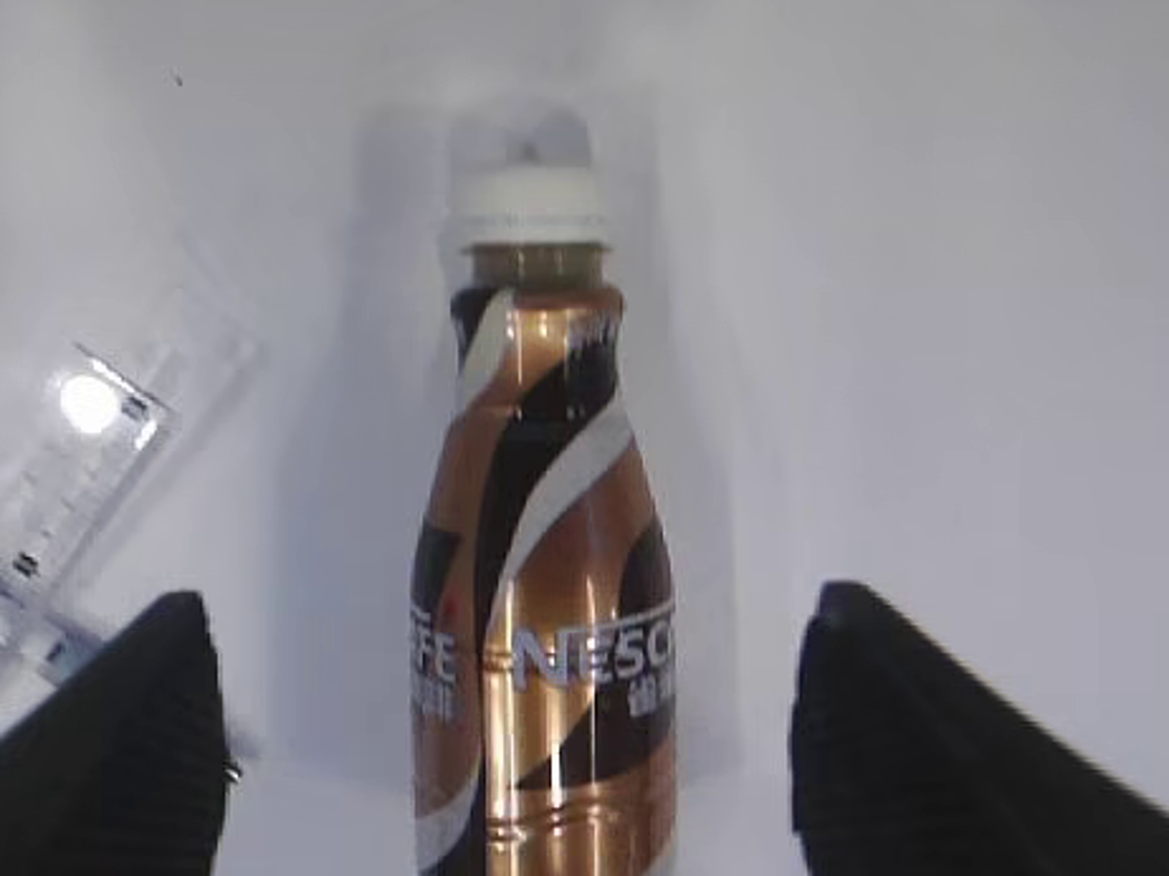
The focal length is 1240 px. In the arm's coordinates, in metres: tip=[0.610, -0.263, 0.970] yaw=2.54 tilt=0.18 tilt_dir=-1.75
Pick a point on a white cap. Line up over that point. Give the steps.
White cap: pixel (525, 188)
Where the gripper would land: (536, 315)
Error right in the image: about -0.002 m
Error up in the image: about 0.024 m
Image right, in the arm's axes = (cos(yaw), sin(yaw)) = (cos(2.54), sin(2.54)) = (-0.824, 0.566)
Image up, in the arm's axes = (-sin(yaw), cos(yaw)) = (-0.566, -0.824)
Move = error right * image right + error up * image up = -0.002 * (-0.824, 0.566) + 0.024 * (-0.566, -0.824) = (-0.012, -0.021) m
Target = tip + move = (0.610, -0.263) + (-0.012, -0.021) = (0.598, -0.284) m
Distance to move = sqrt((-0.012)^2 + (-0.021)^2) = 0.024 m
Lined up before the move (within 0.02 m)? 0.024 >= 0.02, so no
